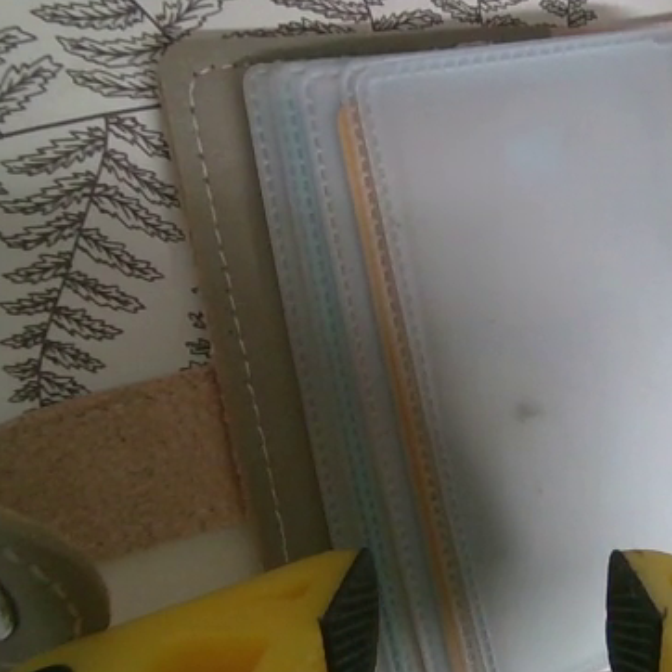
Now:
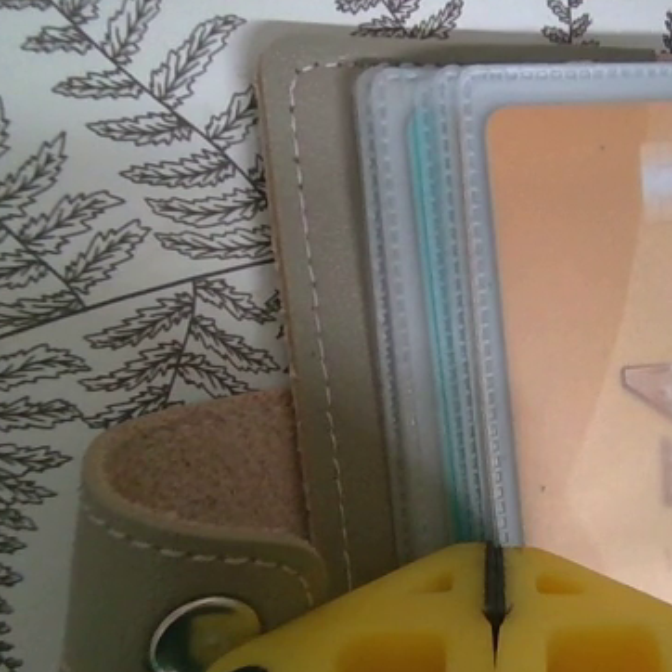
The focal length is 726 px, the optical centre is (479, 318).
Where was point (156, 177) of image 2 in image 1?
[66, 17]
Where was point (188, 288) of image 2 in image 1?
[100, 123]
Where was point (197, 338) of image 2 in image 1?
[110, 171]
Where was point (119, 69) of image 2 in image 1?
out of view
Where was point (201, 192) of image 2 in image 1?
[111, 34]
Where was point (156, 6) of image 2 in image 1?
out of view
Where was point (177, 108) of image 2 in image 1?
out of view
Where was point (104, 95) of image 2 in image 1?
out of view
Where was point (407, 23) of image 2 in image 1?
out of view
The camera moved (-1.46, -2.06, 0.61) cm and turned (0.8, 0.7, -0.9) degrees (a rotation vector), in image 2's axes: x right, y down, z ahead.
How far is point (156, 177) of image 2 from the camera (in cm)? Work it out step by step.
Same point in image 1: (66, 17)
Lens distortion: small
Without the rotation = (66, 17) rotated by (-0.8, -0.7, 0.9) degrees = (61, 20)
Shift in y = 20 - 177 = -157 px
Pixels from centre = 20 - 318 = -298 px
Depth = (focal length · move down - pixels from centre · move ahead) / shift = (726 · (-2.06) - (-298) · 0.61) / (-157) = (-1495.56 - (-181.78)) / (-157) = -1313.78 / (-157) = 8.4 cm
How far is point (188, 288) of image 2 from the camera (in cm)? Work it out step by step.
Same point in image 1: (100, 123)
Lens distortion: small
Without the rotation = (100, 123) rotated by (-0.8, -0.7, 0.9) degrees = (93, 127)
Shift in y = 127 - 288 = -161 px
Pixels from centre = 127 - 318 = -191 px
Depth = (focal length · move down - pixels from centre · move ahead) / shift = (726 · (-2.06) - (-191) · 0.61) / (-161) = (-1495.56 - (-116.51)) / (-161) = -1379.05 / (-161) = 8.6 cm
